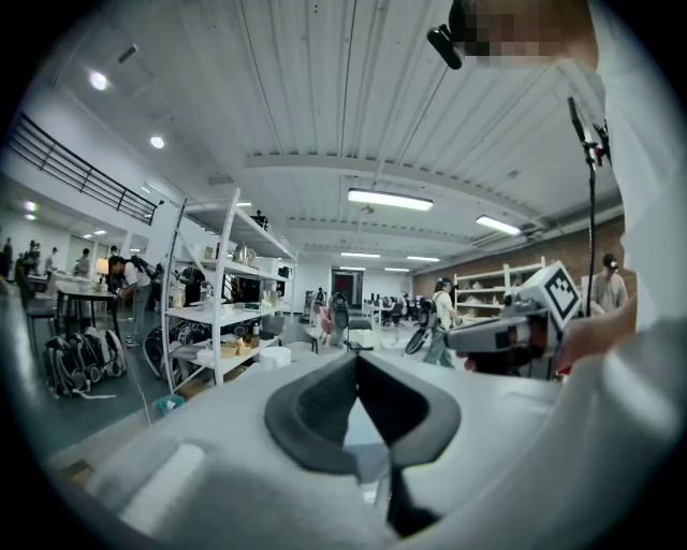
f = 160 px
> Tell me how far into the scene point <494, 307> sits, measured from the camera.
3.423 meters
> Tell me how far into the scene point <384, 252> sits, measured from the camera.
4.921 meters
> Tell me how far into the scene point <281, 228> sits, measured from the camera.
3.222 meters
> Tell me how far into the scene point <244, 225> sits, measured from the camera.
1.341 meters
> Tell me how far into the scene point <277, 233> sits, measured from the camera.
3.074 meters
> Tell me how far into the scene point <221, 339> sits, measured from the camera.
1.203 meters
